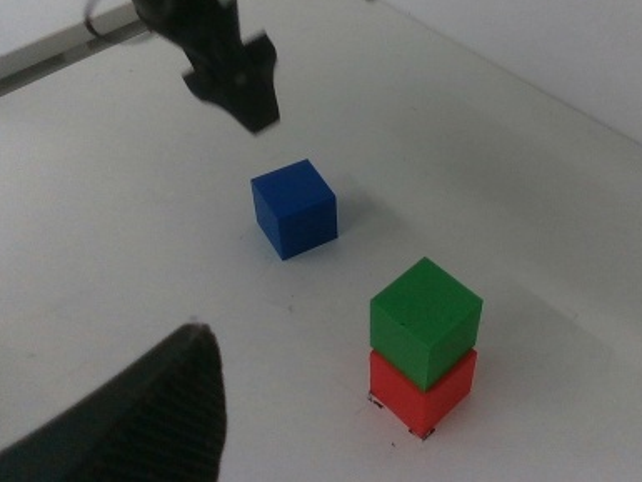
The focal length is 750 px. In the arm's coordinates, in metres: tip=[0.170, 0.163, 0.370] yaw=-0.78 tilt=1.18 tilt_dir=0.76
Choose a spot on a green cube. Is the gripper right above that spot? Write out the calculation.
Green cube: pixel (426, 307)
Spot straight below the gripper: below the picture
Offset right in the picture ≈ 0.018 m
Offset up in the picture ≈ 0.213 m
Picture right, in the arm's axes = (cos(yaw), sin(yaw)) = (cos(-0.78), sin(-0.78)) = (0.711, -0.703)
Picture up, in the arm's axes = (-sin(yaw), cos(yaw)) = (0.703, 0.711)
Move = offset right × picture right + offset up × picture up = 0.018 × (0.711, -0.703) + 0.213 × (0.703, 0.711) = (0.163, 0.139) m
Target = tip + move = (0.170, 0.163) + (0.163, 0.139) = (0.333, 0.302) m
Length of the move = √(0.163² + 0.139²) = 0.214 m
Lined up (within 0.02 m)? 0.214 ≥ 0.02, so no
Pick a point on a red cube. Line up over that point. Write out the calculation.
Red cube: pixel (419, 407)
Spot straight below the gripper: below the picture
Offset right in the picture ≈ 0.019 m
Offset up in the picture ≈ 0.189 m
Picture right, in the arm's axes = (cos(yaw), sin(yaw)) = (cos(-0.78), sin(-0.78)) = (0.711, -0.703)
Picture up, in the arm's axes = (-sin(yaw), cos(yaw)) = (0.703, 0.711)
Move = offset right × picture right + offset up × picture up = 0.019 × (0.711, -0.703) + 0.189 × (0.703, 0.711) = (0.146, 0.121) m
Target = tip + move = (0.170, 0.163) + (0.146, 0.121) = (0.316, 0.284) m
Length of the move = √(0.146² + 0.121²) = 0.190 m
Lined up before the move (within 0.02 m)? 0.190 ≥ 0.02, so no
